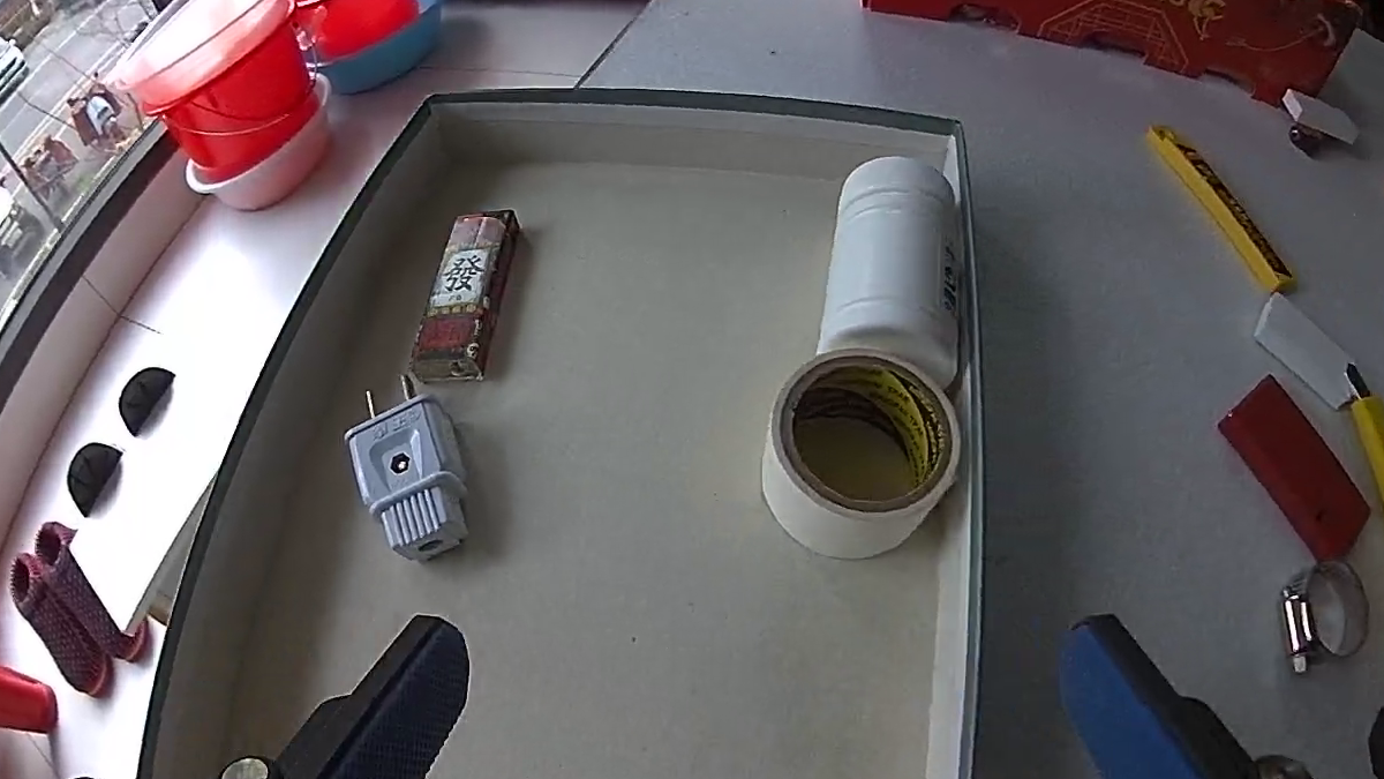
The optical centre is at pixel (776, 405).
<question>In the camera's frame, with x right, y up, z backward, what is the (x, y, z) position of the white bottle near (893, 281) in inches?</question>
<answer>(1.4, 1.5, -7.3)</answer>
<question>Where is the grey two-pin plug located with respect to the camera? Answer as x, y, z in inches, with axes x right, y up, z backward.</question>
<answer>(-3.9, -0.3, -7.1)</answer>
